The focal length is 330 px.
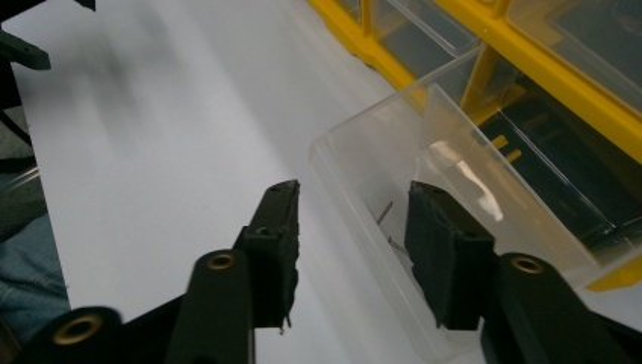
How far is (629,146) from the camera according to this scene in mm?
140

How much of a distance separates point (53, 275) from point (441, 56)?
0.47 m

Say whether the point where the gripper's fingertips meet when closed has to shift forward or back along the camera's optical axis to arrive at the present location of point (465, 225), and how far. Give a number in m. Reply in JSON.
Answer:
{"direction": "back", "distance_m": 0.036}

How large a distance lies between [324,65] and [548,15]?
213 millimetres

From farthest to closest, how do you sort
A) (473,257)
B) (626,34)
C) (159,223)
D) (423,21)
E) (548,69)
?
(159,223) > (423,21) > (548,69) > (626,34) > (473,257)

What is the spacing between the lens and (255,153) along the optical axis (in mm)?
302

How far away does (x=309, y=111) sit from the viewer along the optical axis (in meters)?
0.31

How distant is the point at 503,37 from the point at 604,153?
135 millimetres

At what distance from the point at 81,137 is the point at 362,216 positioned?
0.34 meters

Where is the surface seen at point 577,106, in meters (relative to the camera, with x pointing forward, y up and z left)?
(0.150, 0.034, -0.118)

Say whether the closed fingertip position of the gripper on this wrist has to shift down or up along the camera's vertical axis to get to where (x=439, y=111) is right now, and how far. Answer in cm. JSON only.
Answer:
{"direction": "up", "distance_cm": 4.7}

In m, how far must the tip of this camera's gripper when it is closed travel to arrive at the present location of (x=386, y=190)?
0.16

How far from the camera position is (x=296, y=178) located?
285mm

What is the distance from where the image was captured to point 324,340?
228 millimetres

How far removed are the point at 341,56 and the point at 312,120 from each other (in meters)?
0.08

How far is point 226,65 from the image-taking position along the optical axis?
1.168 feet

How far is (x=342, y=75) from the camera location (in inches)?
12.65

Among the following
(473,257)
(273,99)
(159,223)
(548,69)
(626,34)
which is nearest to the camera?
(473,257)

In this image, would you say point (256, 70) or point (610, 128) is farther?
point (256, 70)

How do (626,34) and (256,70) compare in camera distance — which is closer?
(626,34)

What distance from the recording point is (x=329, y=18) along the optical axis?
0.33m

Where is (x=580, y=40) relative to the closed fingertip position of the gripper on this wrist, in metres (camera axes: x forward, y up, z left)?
(0.027, 0.067, -0.102)

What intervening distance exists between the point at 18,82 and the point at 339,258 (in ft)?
1.52

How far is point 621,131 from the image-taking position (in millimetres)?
139

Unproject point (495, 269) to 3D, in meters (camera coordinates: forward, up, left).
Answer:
(0.067, -0.018, -0.036)

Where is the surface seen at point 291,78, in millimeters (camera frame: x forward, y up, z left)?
(332, 104, 29)
